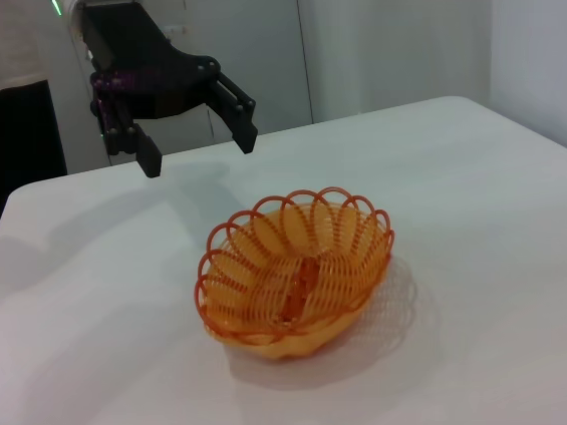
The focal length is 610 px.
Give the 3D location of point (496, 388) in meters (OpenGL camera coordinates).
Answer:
(0.130, -0.108, -0.373)

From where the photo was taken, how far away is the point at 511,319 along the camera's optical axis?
0.427 meters

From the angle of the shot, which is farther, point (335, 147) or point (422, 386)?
point (335, 147)

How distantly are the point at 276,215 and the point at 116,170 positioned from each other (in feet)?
1.012

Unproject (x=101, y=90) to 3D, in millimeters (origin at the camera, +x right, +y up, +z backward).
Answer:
(-121, 82, -411)

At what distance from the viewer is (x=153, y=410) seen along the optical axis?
15.37 inches

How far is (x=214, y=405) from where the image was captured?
0.388 metres

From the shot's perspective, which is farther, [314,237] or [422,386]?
[314,237]

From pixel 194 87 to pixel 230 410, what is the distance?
0.714 ft

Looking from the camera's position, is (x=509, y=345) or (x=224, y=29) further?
(x=224, y=29)

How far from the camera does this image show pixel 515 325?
421 mm

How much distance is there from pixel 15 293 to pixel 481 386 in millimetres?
383

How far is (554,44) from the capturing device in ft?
2.253

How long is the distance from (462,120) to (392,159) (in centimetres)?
14.0

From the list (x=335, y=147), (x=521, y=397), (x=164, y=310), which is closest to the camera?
(x=521, y=397)

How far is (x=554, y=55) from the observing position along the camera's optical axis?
0.690 meters

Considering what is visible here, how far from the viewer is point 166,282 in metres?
0.516

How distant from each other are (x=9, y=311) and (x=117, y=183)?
23.0 cm

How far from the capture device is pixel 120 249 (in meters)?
0.574

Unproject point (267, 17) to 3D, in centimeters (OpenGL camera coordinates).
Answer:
(-4.1, 50.6, -157.5)

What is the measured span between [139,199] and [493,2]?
0.512 metres

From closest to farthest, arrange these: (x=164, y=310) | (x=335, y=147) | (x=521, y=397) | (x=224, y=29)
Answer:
(x=521, y=397) → (x=164, y=310) → (x=335, y=147) → (x=224, y=29)

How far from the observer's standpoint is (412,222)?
1.829 feet
